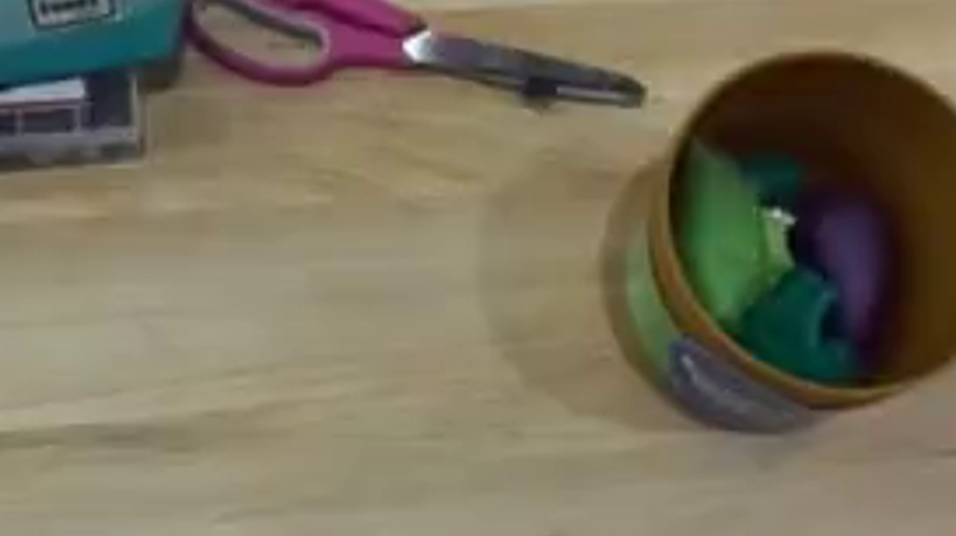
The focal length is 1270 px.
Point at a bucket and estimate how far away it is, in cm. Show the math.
Location: (835, 113)
Edge pixels: (726, 82), (884, 399)
Apparent span = √((884 − 726)² + (399 − 82)²) = 354 px
Actual span ≈ 15.8 cm
Depth = focal length × actual span ÷ apparent span = 1270 × 15.8 ÷ 354 = 56.7 cm
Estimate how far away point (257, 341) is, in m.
0.583
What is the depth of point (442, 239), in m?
0.608
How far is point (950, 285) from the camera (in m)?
0.566
